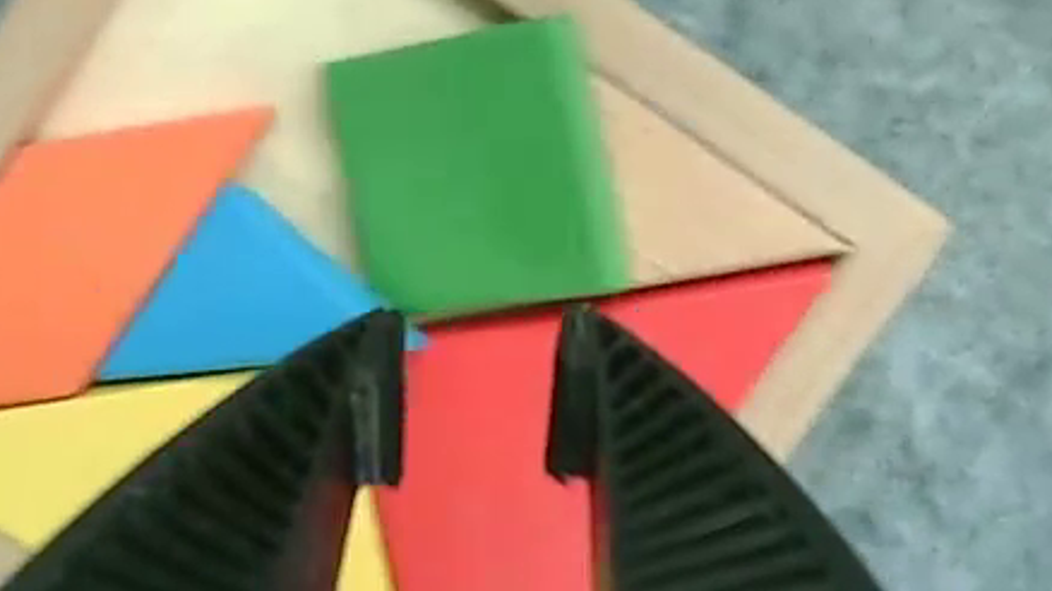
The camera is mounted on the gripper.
Suppose a calibration error shifted a marker from the yellow triangle at (27,464) to the red triangle at (486,536). In which direction is the shift, left or right?
[A] right [B] left
Answer:
A
Which way, right or left in the image, would the yellow triangle at (27,464) be shoved if the red triangle at (486,536) were pushed straight into it?
[A] right [B] left
Answer:
B
